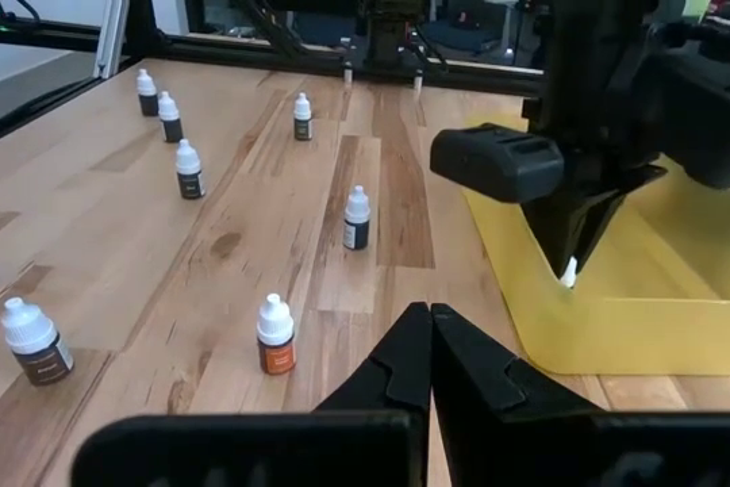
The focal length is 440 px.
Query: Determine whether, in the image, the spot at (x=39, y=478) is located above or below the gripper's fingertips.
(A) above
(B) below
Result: (B) below
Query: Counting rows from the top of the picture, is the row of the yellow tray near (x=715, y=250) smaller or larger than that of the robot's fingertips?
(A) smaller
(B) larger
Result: (A) smaller
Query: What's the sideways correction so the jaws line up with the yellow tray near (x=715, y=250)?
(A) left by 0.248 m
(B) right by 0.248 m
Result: (B) right by 0.248 m
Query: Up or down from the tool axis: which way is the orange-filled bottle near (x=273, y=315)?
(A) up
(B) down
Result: (B) down
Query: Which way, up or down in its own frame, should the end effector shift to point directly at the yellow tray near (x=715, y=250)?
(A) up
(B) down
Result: (B) down
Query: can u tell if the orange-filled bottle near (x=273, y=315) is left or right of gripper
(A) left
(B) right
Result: (A) left
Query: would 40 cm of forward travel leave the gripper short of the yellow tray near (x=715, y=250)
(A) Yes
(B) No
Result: (B) No
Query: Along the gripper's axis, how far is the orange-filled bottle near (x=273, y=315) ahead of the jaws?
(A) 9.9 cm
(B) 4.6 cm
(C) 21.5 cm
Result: (A) 9.9 cm
